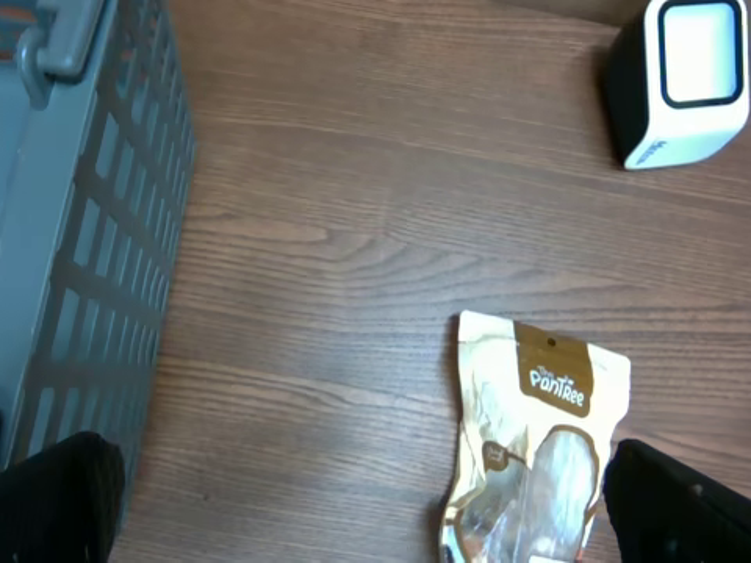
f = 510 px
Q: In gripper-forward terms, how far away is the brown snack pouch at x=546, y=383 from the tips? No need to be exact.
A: Close to 23 centimeters.
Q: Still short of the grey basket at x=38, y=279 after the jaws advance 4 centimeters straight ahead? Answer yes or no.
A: yes
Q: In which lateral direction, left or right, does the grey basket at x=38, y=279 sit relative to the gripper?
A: Looks like left.
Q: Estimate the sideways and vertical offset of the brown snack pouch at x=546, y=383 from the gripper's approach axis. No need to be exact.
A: The in-plane displacement from the gripper axis to the brown snack pouch at x=546, y=383 amounts to 14 centimeters right and 16 centimeters down.
